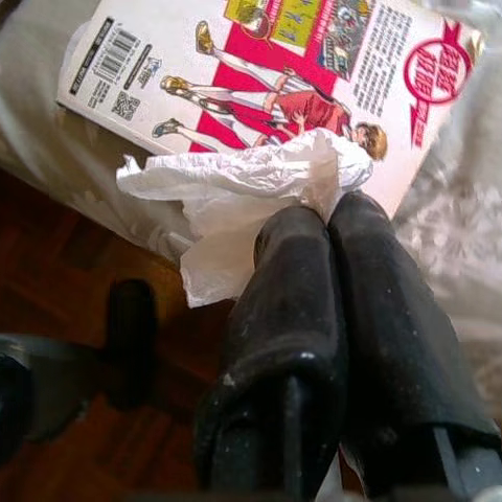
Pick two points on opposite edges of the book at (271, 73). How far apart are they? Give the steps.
Actual span ≈ 21.4 cm
Edges: (88, 26), (445, 119)
Span in pixels = √((445 − 88)² + (119 − 26)²) = 369 px
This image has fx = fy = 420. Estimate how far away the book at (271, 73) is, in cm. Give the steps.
Distance = focal length × actual span ÷ span in pixels = 420 × 21.4 ÷ 369 = 24.4 cm
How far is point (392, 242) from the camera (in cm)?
7.6
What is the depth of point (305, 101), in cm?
24.1
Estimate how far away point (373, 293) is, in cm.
6.4
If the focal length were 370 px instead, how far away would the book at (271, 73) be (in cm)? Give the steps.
Distance = focal length × actual span ÷ span in pixels = 370 × 21.4 ÷ 369 = 21.5 cm
